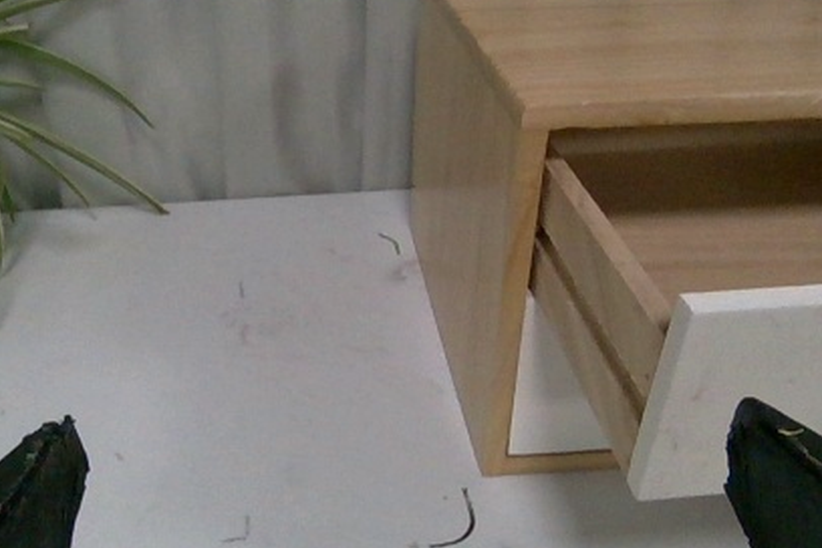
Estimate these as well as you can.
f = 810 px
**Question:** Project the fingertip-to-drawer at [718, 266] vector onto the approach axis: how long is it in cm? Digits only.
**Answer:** 24.4

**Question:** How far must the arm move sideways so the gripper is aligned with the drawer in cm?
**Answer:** right by 18.6

